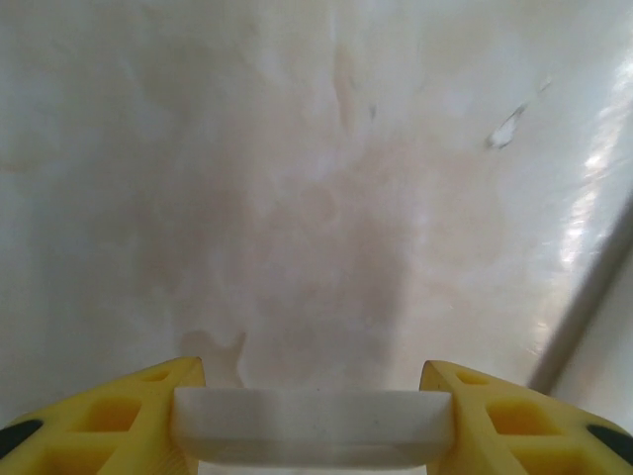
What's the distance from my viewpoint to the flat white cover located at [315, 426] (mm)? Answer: 66
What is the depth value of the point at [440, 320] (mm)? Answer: 126
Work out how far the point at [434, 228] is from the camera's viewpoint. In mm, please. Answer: 118
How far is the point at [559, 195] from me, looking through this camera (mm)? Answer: 108
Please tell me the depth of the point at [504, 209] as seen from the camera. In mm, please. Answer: 112
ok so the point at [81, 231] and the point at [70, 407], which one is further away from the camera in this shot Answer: point at [81, 231]
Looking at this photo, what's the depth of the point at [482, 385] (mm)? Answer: 78
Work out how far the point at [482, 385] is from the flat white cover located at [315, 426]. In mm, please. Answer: 36
